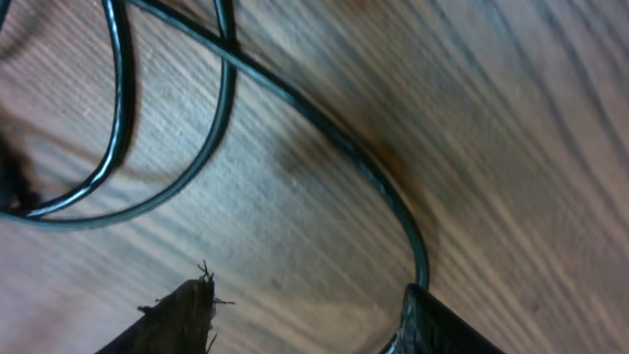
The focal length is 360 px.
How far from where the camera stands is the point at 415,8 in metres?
0.094

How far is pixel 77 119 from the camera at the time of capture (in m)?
0.124

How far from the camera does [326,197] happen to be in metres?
0.124

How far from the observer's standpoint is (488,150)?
109 millimetres

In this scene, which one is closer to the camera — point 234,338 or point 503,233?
point 503,233

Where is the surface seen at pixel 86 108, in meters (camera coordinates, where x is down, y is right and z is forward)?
(-0.024, -0.079, 0.121)

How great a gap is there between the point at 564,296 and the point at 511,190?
0.050 metres

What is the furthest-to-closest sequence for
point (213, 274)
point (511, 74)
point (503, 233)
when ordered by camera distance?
point (213, 274) > point (503, 233) > point (511, 74)

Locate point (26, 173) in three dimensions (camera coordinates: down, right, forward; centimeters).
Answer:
(-0.1, -11.4, 13.8)

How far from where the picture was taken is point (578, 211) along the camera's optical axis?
0.374 feet

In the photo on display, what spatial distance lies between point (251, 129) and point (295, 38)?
3.2 centimetres

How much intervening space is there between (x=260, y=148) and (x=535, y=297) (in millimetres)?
113

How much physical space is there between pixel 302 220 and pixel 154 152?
0.058 metres

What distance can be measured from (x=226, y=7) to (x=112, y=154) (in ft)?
0.224

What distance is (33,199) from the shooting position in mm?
144

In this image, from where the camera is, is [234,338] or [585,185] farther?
[234,338]

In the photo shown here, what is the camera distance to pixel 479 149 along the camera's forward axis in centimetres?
10.9

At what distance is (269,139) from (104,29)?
6.1 cm

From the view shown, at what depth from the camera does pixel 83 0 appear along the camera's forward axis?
105mm

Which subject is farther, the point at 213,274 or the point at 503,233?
the point at 213,274

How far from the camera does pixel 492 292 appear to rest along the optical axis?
0.437ft

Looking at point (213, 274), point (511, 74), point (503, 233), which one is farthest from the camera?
point (213, 274)

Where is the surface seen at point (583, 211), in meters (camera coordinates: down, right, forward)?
(0.011, 0.085, 0.114)
